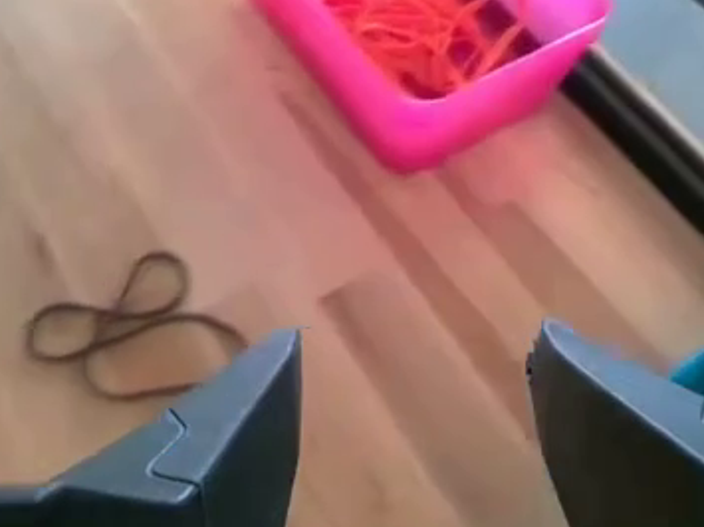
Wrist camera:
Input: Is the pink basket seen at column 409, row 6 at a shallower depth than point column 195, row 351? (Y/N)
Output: N
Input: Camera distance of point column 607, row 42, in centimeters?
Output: 157.8 cm.
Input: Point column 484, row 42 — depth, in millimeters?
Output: Depth: 350 mm.
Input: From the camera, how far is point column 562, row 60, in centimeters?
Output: It's 30.1 cm away.
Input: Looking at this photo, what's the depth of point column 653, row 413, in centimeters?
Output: About 7.3 cm.
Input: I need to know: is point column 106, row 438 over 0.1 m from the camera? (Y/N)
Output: Y
